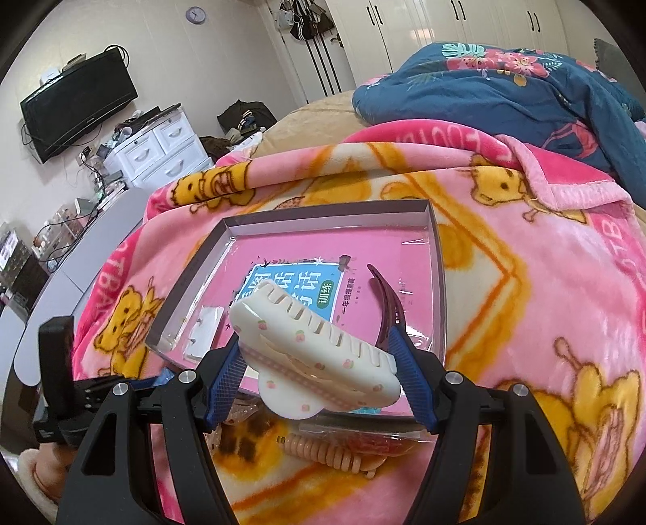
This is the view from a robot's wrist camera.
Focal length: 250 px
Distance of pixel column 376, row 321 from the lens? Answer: 216 millimeters
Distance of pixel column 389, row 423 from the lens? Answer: 129 millimeters
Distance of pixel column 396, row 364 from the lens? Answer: 100 millimeters
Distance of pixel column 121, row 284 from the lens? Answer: 395 millimeters
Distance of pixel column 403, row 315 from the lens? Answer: 206 millimeters
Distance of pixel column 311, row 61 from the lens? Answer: 2312 millimeters
